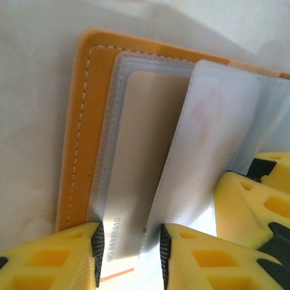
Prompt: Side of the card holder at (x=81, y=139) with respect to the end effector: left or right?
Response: Left, that's it.

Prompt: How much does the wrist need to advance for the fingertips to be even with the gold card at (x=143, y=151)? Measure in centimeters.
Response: About 0.8 cm.

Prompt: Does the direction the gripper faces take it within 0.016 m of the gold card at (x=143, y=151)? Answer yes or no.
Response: No.

